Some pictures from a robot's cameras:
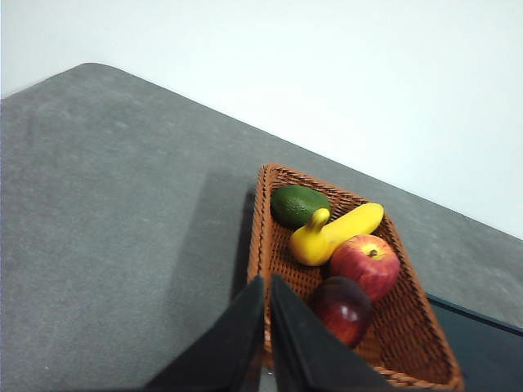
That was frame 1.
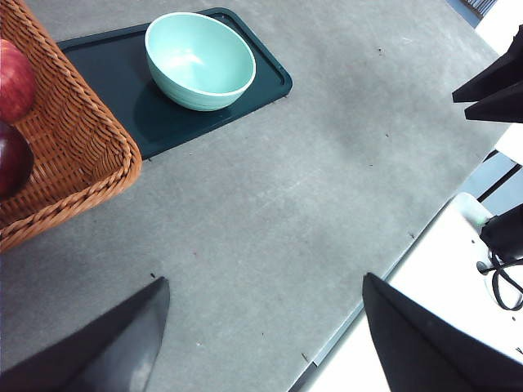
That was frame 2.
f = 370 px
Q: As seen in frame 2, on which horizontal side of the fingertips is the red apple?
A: Left.
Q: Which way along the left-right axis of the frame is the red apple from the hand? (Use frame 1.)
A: Right.
